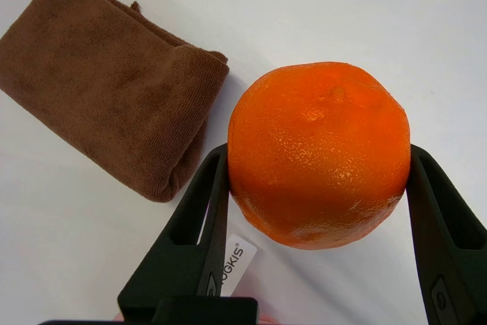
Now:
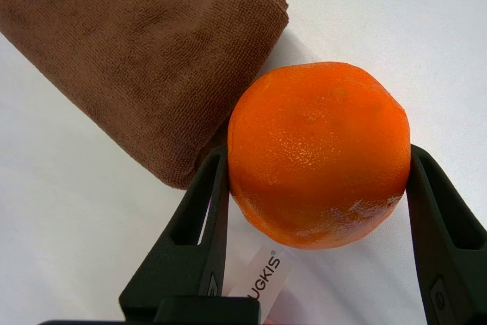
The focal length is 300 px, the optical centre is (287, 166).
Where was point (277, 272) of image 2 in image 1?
[241, 260]
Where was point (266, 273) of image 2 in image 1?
[232, 260]
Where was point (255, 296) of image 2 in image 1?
[224, 276]
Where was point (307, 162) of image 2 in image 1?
moved
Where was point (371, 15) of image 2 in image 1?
[295, 56]
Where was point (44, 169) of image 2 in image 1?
[45, 204]
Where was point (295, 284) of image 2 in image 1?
[260, 271]
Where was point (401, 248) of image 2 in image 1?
hidden
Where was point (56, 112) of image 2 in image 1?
[53, 156]
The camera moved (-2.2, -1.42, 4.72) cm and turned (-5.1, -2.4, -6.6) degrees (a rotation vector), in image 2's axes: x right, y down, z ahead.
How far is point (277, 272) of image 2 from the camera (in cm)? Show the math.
Same point in image 1: (241, 260)
Lens distortion: small
Without the rotation = (241, 260) rotated by (5.1, 2.4, 6.6) degrees = (246, 226)
Shift in y = 226 - 272 = -46 px
Pixels from centre = 226 - 166 = 60 px
Depth = (focal length * move down - pixels from centre * move ahead) / shift = (300 * (-1.42) - 60 * 4.72) / (-46) = (-426 - 283.2) / (-46) = -709.2 / (-46) = 15.4 cm
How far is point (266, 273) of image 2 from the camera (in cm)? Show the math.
Same point in image 1: (232, 260)
Lens distortion: small
Without the rotation = (232, 260) rotated by (5.1, 2.4, 6.6) degrees = (237, 225)
Shift in y = 225 - 273 = -48 px
Pixels from centre = 225 - 166 = 59 px
Depth = (focal length * move down - pixels from centre * move ahead) / shift = (300 * (-1.42) - 59 * 4.72) / (-48) = (-426 - 278.48) / (-48) = -704.48 / (-48) = 14.7 cm
